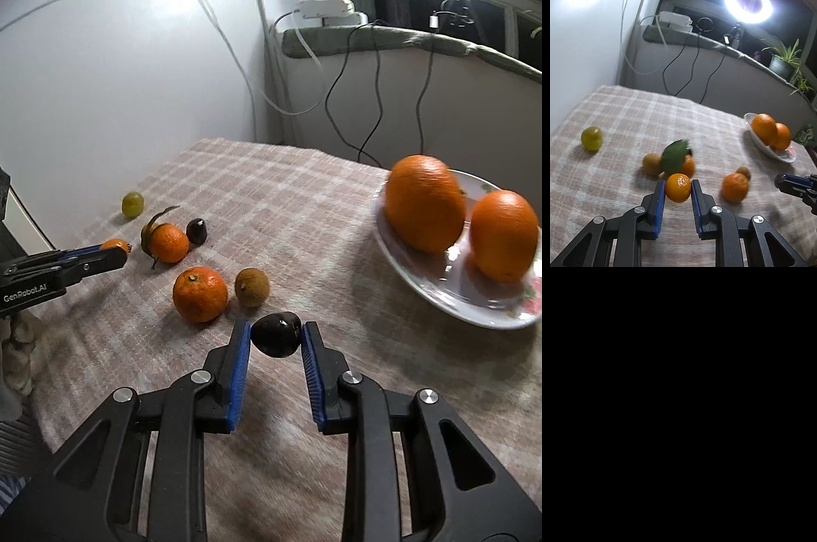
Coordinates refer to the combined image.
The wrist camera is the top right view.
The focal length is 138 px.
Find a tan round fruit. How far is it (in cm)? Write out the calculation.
Location: (652, 163)
Endpoints: (650, 153), (654, 176)
Size in the image = √((654 − 650)² + (176 − 153)²) = 23 px
Actual size ≈ 2.8 cm
Depth = focal length × actual size / size in the image = 138 × 2.8 / 23 = 16.8 cm
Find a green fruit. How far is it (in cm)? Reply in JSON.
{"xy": [591, 138], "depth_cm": 15.5}
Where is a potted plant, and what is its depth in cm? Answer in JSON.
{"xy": [782, 63], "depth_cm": 48.3}
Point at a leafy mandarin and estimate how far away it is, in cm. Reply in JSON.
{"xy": [687, 165], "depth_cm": 16.0}
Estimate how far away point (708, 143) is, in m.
0.25
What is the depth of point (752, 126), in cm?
27.1
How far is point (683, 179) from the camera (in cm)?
11.5
